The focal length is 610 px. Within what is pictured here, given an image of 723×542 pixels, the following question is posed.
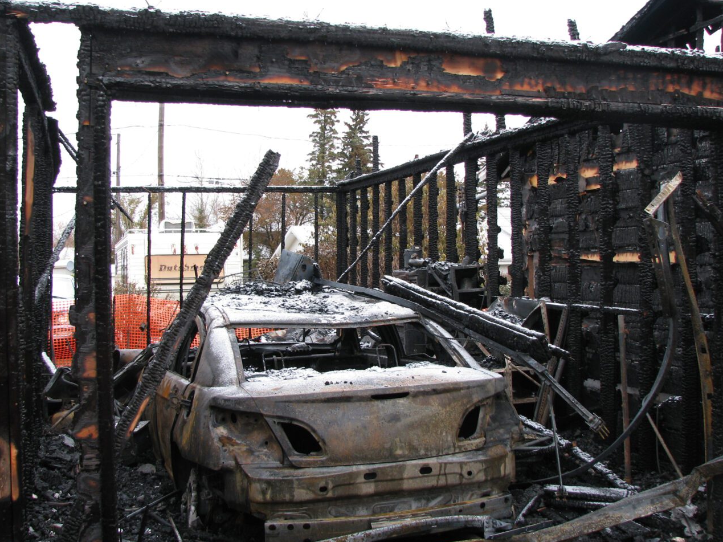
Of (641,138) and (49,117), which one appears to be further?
(641,138)

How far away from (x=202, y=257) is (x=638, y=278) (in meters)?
19.2

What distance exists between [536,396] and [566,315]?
0.88m

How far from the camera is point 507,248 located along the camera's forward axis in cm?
2193

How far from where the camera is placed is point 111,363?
244 centimetres

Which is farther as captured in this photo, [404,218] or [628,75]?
[404,218]

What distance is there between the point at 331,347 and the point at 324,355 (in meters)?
0.46

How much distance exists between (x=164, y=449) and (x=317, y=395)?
1.68 meters

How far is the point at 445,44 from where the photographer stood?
2.92 metres

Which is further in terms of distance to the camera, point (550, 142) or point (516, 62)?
point (550, 142)

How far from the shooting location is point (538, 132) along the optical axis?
19.6ft

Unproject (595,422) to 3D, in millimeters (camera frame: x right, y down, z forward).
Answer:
(1534, 994, 3998)

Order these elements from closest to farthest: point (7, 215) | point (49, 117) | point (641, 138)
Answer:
1. point (7, 215)
2. point (49, 117)
3. point (641, 138)

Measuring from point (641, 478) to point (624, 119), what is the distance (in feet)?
9.74

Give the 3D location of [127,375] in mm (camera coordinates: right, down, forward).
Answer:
(-2395, 1069, 6124)

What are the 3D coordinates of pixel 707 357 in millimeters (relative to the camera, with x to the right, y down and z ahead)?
(2087, 520, 3708)

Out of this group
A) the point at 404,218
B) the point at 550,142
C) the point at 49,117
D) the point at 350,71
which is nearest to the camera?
the point at 350,71

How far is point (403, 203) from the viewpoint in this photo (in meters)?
7.70

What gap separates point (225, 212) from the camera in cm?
3335

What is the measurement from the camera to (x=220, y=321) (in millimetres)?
4281

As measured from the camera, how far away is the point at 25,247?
335 cm

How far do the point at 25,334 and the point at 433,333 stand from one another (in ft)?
9.04

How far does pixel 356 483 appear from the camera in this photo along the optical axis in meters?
3.35
